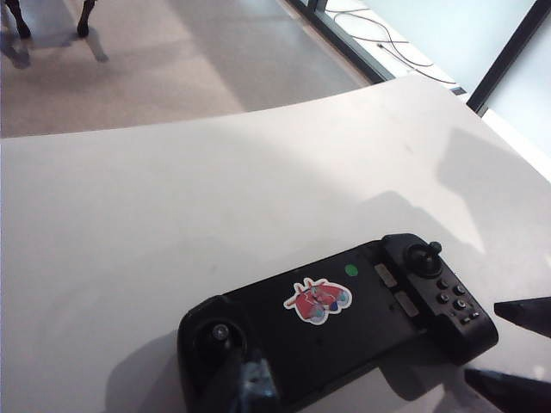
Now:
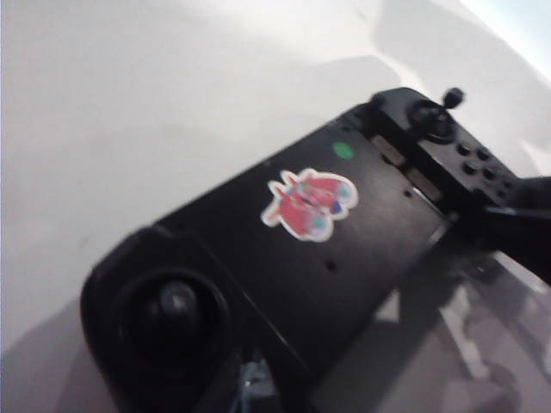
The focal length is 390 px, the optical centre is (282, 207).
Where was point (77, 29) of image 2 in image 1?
[226, 152]
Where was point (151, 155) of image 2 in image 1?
[254, 223]
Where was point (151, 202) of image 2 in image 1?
[250, 248]
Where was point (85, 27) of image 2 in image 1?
[231, 151]
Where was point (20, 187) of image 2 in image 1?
[190, 230]
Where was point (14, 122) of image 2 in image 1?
[191, 199]
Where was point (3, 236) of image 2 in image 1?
[180, 252]
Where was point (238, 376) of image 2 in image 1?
on the gripper
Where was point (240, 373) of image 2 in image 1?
on the gripper
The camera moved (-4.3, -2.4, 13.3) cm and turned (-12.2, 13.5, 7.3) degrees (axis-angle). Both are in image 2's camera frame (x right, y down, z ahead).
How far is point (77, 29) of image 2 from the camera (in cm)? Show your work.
Match in image 1: (226, 152)
Lens distortion: small
With the camera's turn undone = (226, 152) rotated by (12.2, -13.5, -7.3) degrees = (107, 71)
Shift in y = 71 - 29 = 42 px
Pixels from centre = 71 - 207 = -136 px
Depth = (focal length · move down - pixels from centre · move ahead) / shift = (390 · (-2.4) - (-136) · 13.3) / 42 = (-936 - (-1808.8)) / 42 = 872.8 / 42 = 20.8 cm
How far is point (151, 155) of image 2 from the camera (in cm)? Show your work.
Match in image 1: (254, 223)
Lens distortion: small
With the camera's turn undone = (254, 223) rotated by (12.2, -13.5, -7.3) degrees = (154, 148)
Shift in y = 148 - 155 = -7 px, too small to triangulate
Depth by eye ≈ 19.0 cm
